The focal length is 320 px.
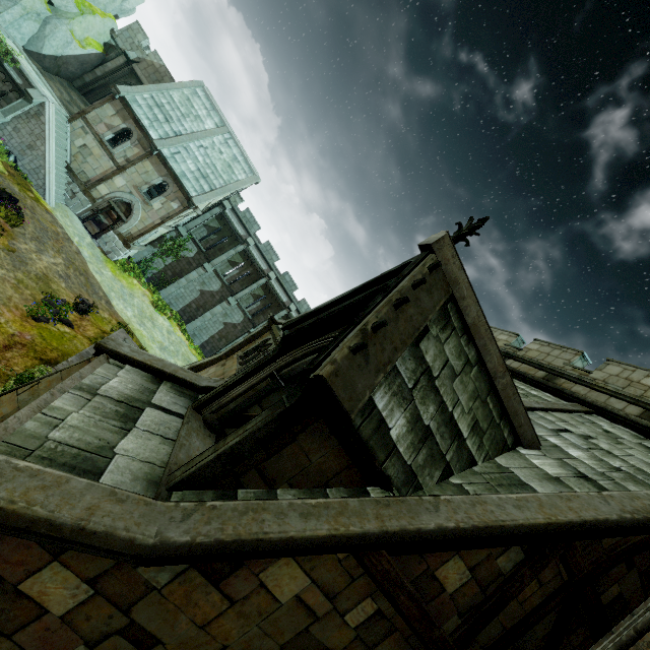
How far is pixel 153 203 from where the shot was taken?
24.1 meters

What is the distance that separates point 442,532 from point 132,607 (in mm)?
3588

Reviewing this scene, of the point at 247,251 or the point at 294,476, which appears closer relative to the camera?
the point at 294,476

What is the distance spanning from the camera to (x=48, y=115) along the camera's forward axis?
1964 cm

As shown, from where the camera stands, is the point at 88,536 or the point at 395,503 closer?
the point at 88,536

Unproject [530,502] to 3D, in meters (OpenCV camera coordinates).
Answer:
(3.07, 2.65, 4.85)

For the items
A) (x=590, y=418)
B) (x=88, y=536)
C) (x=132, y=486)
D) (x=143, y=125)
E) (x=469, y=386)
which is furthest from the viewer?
(x=143, y=125)

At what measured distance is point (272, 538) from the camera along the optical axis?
3.47 metres

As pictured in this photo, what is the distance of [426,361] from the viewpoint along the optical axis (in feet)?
17.4

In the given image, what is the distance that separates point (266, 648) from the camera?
403cm

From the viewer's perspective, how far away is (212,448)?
434 cm

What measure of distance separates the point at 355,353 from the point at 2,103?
1097 inches

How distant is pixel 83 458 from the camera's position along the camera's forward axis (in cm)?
394

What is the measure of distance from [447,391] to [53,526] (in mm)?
5287

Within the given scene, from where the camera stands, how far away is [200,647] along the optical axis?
12.5 feet

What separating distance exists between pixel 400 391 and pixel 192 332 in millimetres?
29045

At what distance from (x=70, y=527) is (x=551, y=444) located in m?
8.72

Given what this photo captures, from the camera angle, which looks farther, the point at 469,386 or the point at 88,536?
the point at 469,386

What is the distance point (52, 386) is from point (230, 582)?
17.4 feet

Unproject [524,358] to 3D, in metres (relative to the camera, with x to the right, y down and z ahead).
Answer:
(8.18, 1.35, 13.32)

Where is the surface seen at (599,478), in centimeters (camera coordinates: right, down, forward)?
(523, 293, 618)

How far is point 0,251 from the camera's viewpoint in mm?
13680

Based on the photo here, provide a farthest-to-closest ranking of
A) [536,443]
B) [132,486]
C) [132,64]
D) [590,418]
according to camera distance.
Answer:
[132,64], [590,418], [536,443], [132,486]
